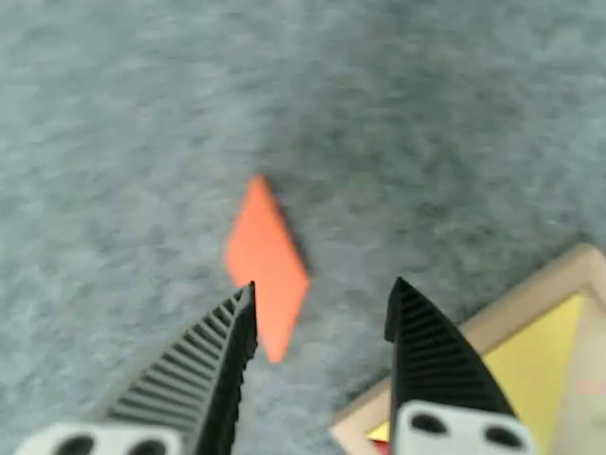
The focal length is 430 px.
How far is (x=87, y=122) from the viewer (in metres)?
0.177

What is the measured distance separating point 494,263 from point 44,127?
19.3 centimetres

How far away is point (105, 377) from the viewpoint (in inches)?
7.37

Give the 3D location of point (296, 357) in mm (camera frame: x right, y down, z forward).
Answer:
(-2, 54, 181)

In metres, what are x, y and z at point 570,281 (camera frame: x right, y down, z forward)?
(0.101, 0.019, 0.161)

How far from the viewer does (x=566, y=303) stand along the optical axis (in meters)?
0.162

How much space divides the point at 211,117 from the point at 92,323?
102mm

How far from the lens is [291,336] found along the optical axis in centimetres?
18.0

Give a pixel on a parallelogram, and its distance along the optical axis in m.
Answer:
[264, 261], 0.169 m

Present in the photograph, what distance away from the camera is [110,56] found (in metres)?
0.174

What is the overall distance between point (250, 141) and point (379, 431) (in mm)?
128

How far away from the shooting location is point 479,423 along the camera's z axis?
0.240 feet

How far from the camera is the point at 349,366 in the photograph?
0.180 meters

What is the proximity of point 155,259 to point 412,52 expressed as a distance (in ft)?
0.436

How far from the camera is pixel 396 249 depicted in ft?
0.571
